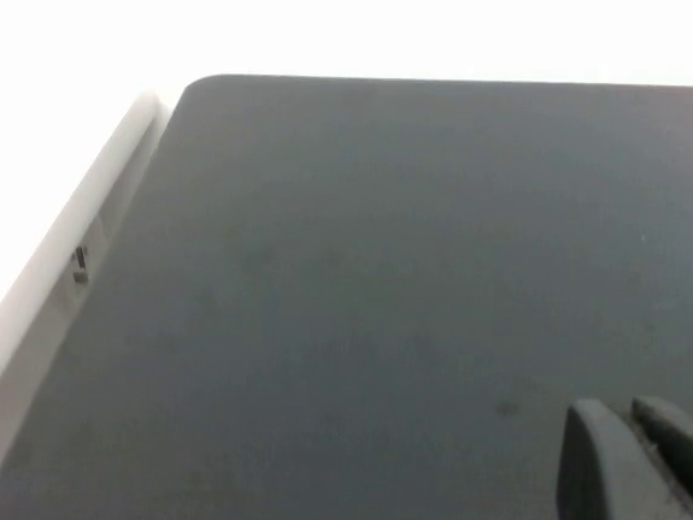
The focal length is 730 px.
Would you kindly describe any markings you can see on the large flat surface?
The surface is mostly plain, with a few faint, darker smudges.
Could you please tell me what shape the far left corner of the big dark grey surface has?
The far left corner of the dark grey surface is rounded.
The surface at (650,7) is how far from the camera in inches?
approximately 22.2 in
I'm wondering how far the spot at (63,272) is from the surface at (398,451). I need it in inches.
approximately 9.4 in
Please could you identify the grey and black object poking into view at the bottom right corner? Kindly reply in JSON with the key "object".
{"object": "gripper"}
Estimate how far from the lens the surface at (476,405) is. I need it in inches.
approximately 12.4 in
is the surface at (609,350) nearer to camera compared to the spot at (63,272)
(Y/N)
Y
